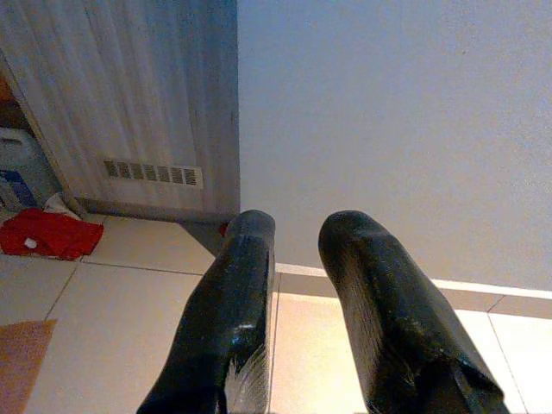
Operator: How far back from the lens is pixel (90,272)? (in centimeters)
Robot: Somewhere near 91.6 cm.
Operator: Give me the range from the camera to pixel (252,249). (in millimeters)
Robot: 75 mm.
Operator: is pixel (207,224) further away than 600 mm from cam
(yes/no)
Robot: Yes.
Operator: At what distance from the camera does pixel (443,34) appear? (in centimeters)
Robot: Maybe 44.4 cm.
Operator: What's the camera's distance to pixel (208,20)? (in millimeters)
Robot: Looks like 628 mm.
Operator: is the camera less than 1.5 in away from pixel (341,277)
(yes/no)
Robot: No.
